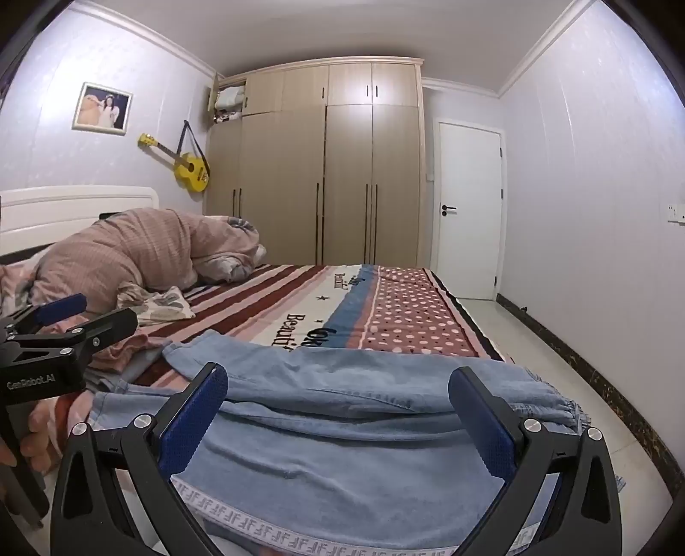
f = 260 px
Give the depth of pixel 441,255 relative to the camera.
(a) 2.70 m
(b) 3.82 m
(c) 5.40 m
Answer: a
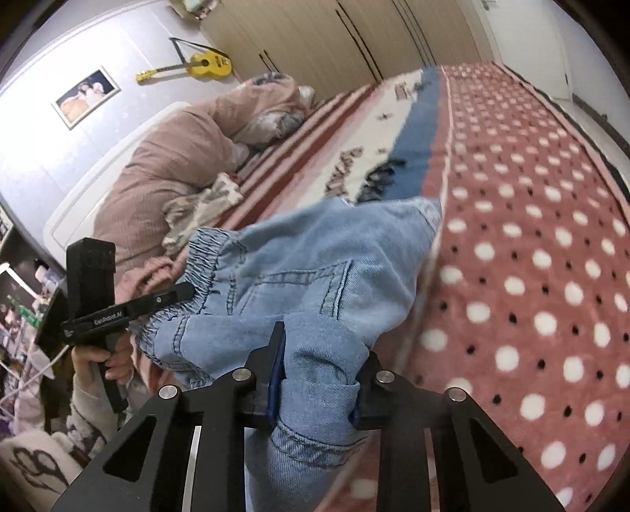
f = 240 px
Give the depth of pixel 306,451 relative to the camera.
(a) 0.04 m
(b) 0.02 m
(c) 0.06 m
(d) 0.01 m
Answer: c
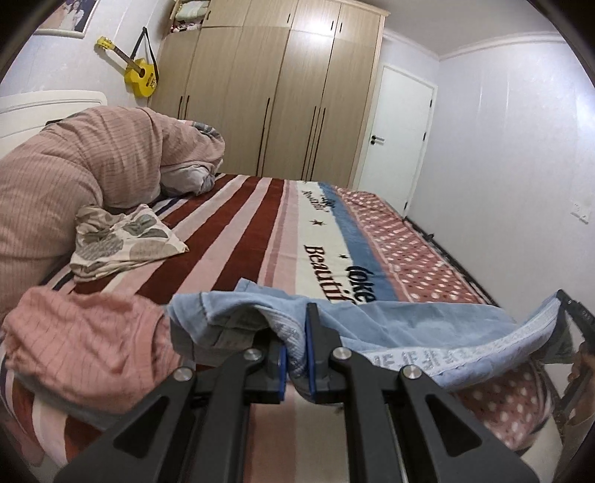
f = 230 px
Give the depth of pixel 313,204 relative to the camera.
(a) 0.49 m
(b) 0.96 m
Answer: b
